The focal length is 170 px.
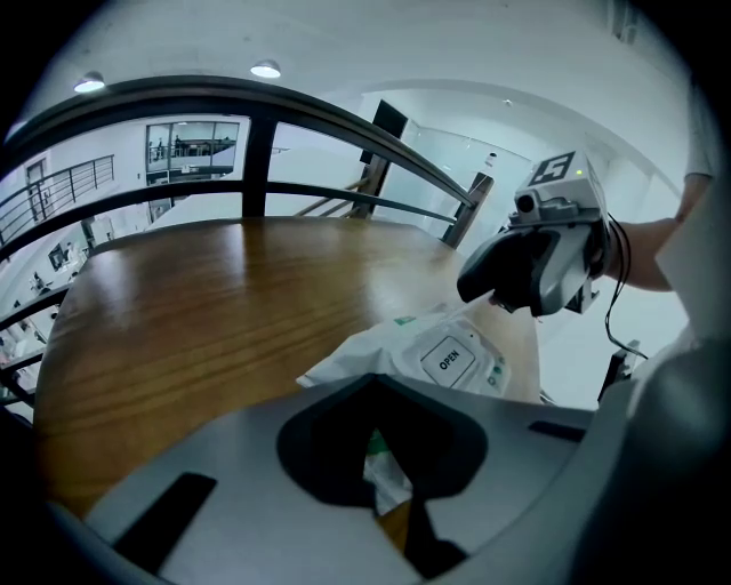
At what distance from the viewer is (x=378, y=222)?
1.904 feet

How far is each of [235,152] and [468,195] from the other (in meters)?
6.647

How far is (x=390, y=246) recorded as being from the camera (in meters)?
0.422

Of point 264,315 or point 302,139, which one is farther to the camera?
point 302,139

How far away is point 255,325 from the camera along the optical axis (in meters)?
0.148

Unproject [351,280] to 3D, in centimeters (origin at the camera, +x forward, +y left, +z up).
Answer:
(25.5, 2.5, 1.7)

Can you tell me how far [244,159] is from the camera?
11.33 inches

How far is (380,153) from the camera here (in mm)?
491

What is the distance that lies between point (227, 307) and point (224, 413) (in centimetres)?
10.3

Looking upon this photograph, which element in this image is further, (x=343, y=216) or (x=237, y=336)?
(x=343, y=216)

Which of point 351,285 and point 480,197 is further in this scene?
point 480,197

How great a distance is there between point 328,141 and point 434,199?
8.017ft

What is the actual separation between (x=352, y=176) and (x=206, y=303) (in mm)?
2390

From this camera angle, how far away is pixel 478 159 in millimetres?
2401

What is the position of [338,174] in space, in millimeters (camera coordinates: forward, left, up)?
(1855, 359, 1434)

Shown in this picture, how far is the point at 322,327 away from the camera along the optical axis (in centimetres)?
17.5

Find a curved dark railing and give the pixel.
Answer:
(342, 126)

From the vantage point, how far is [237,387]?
10.3 cm
